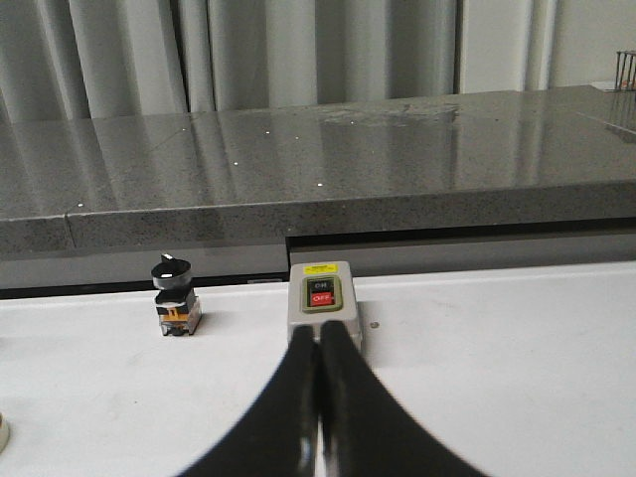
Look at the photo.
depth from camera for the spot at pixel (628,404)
The range from the camera to the spot at pixel (628,404) is 34.4cm.
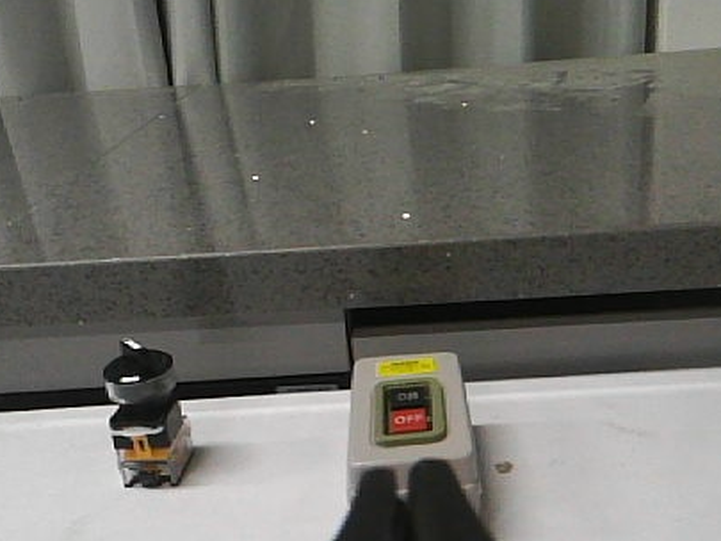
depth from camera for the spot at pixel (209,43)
The range from the camera to the spot at pixel (209,43) is 104.3cm.
